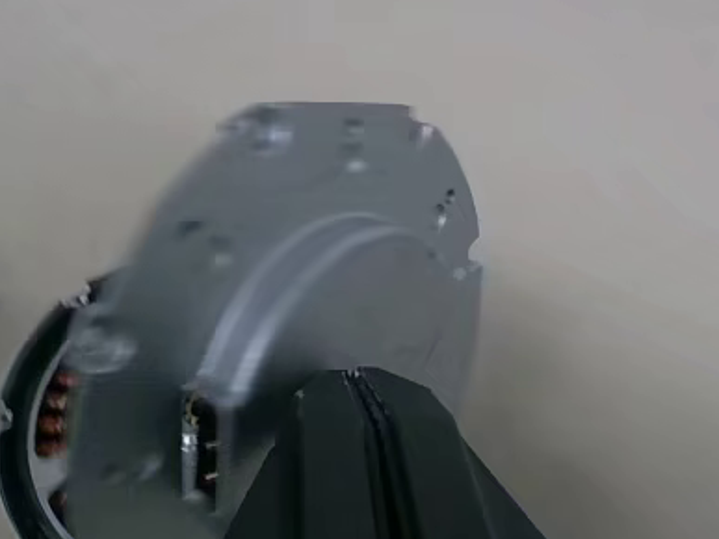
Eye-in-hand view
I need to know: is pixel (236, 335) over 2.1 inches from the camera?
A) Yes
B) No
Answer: A
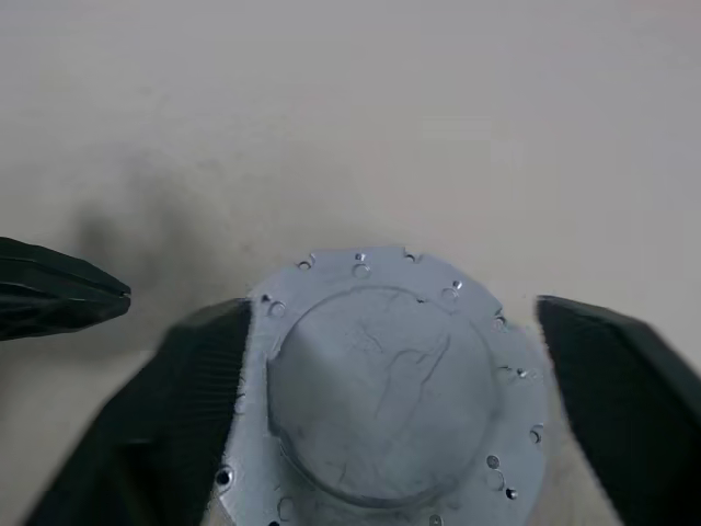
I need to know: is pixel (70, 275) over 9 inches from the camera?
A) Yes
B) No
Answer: B
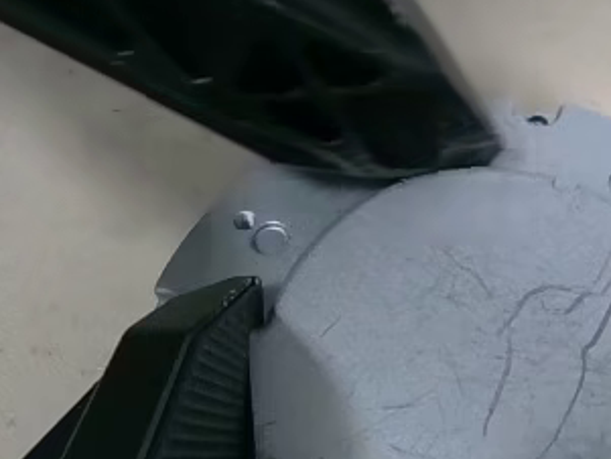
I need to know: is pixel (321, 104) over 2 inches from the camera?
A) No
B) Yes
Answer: B
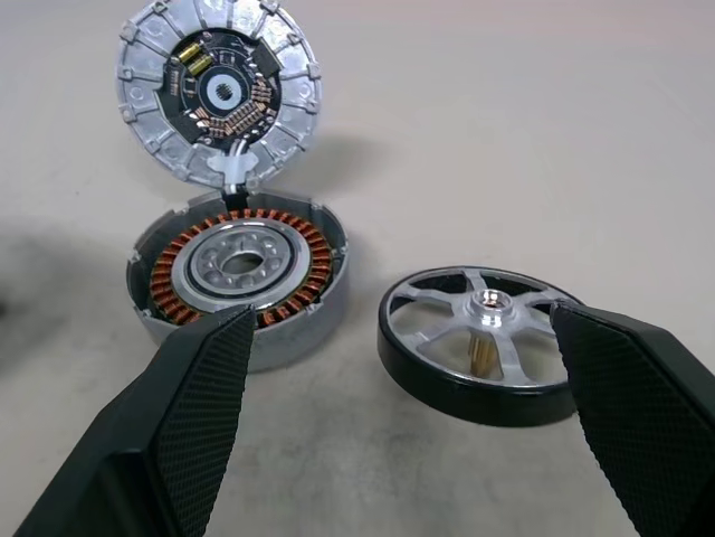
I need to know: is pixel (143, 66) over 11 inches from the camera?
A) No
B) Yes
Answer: A
